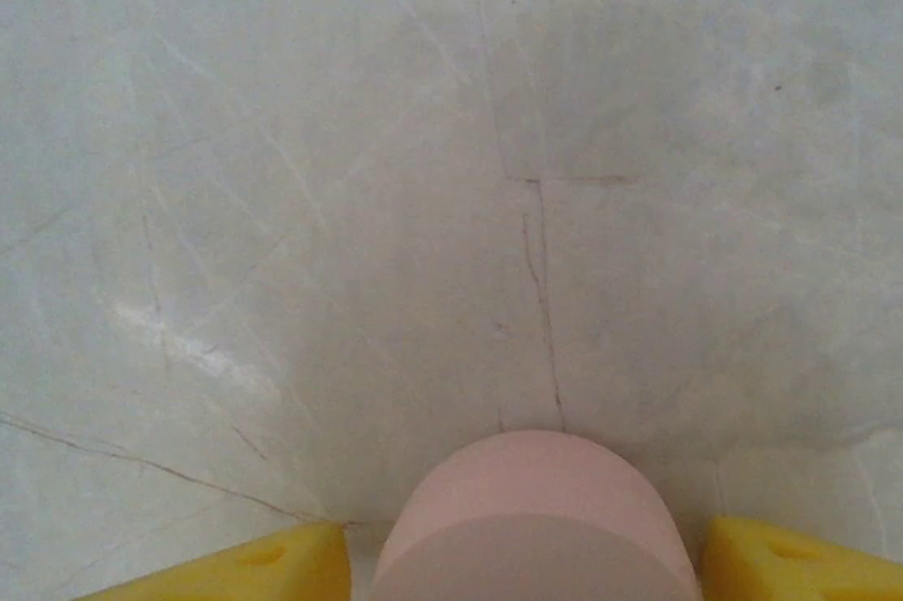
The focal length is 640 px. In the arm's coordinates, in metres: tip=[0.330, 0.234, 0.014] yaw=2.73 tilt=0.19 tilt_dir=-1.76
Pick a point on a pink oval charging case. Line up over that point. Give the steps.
Pink oval charging case: at (536, 564)
Where the gripper would land: (522, 554)
Error right in the image ≈ 0.003 m
Error up in the image ≈ 0.016 m
Image right, in the arm's axes = (cos(yaw), sin(yaw)) = (cos(2.73), sin(2.73)) = (-0.916, 0.400)
Image up, in the arm's axes = (-sin(yaw), cos(yaw)) = (-0.400, -0.916)
Move = error right · image right + error up · image up = 0.003 · (-0.916, 0.400) + 0.016 · (-0.400, -0.916) = (-0.009, -0.013) m
New position = tip + move = (0.330, 0.234) + (-0.009, -0.013) = (0.321, 0.221) m
Distance to move = √((-0.009)² + (-0.013)²) = 0.016 m
Lined up already (within 0.02 m)? 0.016 < 0.02, so yes
